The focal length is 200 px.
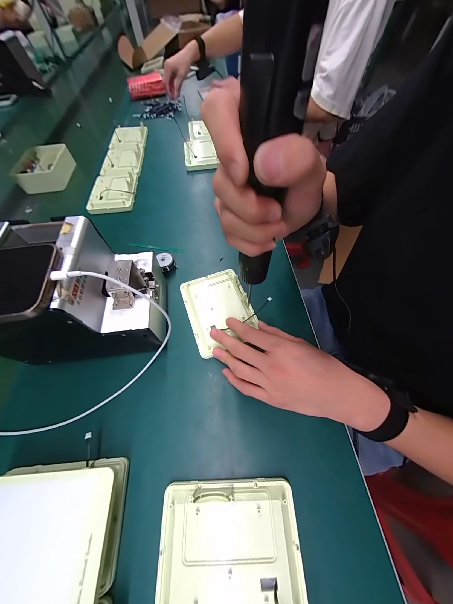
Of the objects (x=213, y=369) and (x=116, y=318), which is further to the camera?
(x=213, y=369)

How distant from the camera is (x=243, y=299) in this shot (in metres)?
0.32

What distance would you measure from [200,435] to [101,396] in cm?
14.1

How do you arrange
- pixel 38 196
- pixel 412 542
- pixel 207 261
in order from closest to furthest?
pixel 207 261, pixel 38 196, pixel 412 542

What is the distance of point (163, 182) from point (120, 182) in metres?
0.10

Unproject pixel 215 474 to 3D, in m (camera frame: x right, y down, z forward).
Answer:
(-0.012, 0.197, 0.230)

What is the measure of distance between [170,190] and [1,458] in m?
0.54

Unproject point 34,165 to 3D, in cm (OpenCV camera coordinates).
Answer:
(-50.2, -35.6, 52.5)

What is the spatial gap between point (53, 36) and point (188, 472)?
2141 millimetres

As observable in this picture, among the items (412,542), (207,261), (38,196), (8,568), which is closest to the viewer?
(8,568)

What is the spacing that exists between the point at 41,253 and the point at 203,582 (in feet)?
1.11

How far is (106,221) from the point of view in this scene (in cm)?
44.9

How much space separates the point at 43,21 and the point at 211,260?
1.87 metres

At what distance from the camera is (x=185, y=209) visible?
46.4 centimetres

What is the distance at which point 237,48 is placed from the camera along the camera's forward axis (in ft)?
2.58

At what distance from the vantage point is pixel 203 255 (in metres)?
0.39

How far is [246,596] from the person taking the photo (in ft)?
0.58

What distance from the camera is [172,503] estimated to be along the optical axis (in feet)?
0.68

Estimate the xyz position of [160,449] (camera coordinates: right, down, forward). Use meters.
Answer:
(-0.080, 0.178, 0.243)

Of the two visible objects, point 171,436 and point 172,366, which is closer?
point 171,436

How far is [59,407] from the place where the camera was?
0.26m

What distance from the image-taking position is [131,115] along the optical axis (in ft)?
2.33

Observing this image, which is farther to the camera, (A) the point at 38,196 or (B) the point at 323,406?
(A) the point at 38,196
